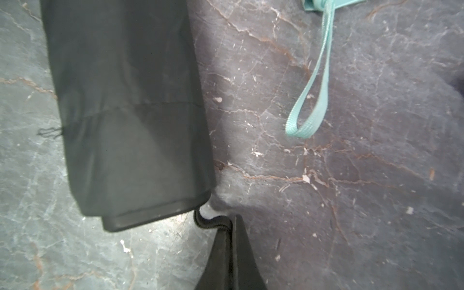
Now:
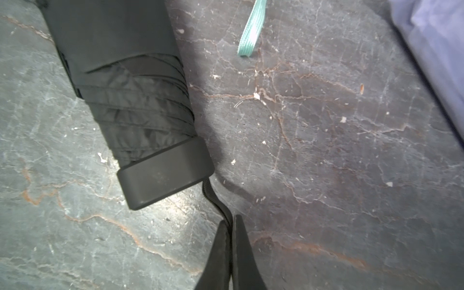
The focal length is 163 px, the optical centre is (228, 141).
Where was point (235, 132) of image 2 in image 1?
[280, 221]
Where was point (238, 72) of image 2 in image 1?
[285, 150]
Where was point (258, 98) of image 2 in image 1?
[308, 181]
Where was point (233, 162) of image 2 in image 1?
[277, 257]
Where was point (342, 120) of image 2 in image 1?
[408, 211]
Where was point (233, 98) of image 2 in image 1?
[278, 180]
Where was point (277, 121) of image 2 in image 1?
[330, 210]
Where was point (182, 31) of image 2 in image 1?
[219, 100]
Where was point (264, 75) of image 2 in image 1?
[315, 153]
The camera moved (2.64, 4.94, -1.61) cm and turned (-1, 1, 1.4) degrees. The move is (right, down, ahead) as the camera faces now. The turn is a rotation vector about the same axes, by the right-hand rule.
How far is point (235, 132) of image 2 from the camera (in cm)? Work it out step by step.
Same point in image 1: (280, 221)
Lens distortion: small, but non-square pixels can throw off triangulation
Depth ≈ 11.7 cm
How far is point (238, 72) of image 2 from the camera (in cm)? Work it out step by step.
Same point in image 1: (285, 150)
Lens distortion: small, but non-square pixels can throw off triangulation
Depth ≈ 11.9 cm
